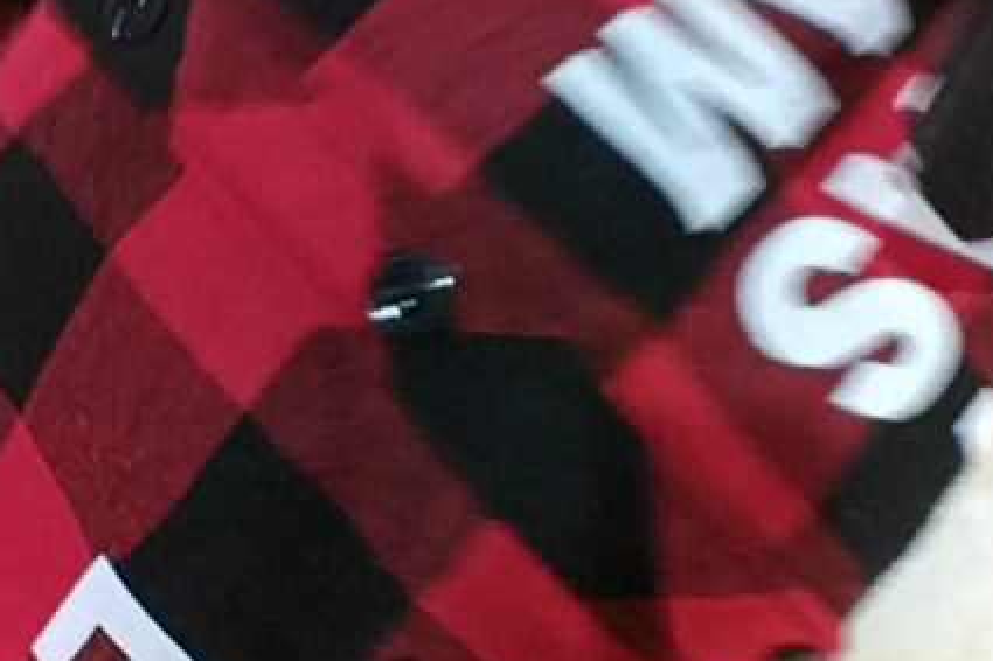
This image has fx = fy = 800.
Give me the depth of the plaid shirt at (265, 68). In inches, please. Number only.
5.0
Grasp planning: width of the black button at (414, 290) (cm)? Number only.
1.2
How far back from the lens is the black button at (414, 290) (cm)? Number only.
11.1
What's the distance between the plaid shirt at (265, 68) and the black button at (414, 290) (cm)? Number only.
5.1
